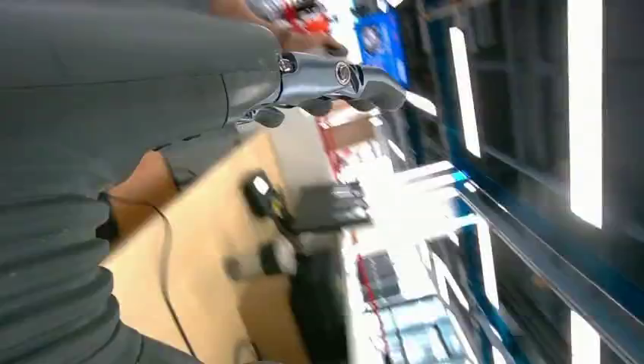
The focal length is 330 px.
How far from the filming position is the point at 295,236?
115.3 centimetres

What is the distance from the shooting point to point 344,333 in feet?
2.44

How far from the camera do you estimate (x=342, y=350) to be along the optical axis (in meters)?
0.75

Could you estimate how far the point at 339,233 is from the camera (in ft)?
3.81

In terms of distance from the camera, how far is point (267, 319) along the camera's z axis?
750mm
